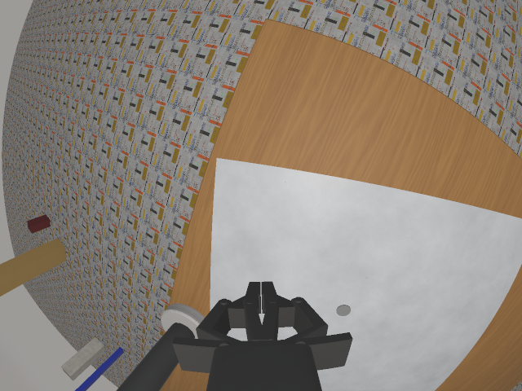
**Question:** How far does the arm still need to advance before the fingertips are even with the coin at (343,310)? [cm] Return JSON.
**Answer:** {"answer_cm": 7.8}

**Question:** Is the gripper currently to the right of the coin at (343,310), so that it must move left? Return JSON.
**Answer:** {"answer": false}

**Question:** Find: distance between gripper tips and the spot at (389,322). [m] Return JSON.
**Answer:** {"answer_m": 0.209}

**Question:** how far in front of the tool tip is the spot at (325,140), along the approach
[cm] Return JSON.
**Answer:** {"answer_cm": 8.3}

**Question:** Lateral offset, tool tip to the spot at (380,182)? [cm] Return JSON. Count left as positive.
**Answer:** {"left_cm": -11.9}

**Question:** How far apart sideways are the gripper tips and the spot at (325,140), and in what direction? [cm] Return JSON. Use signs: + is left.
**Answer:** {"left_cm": -6.4}

